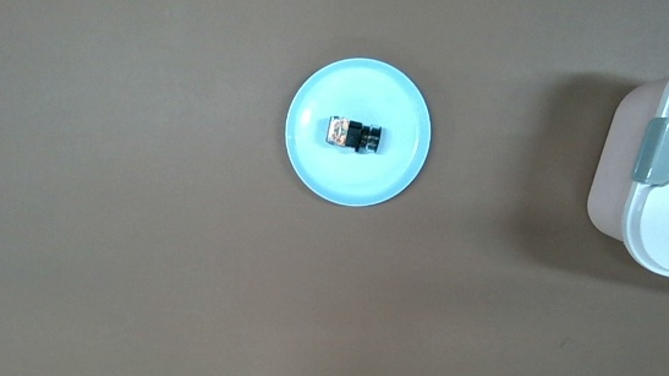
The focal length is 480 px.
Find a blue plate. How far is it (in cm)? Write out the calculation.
Location: (361, 90)
Endpoints: (358, 59), (358, 206)
Span in pixels = 206 - 59 = 147 px
True span ≈ 18.5 cm
Distance = focal length · true span / span in pixels = 480 · 18.5 / 147 = 60.4 cm
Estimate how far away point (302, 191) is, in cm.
64.2
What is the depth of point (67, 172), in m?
0.650
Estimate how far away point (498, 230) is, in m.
0.642
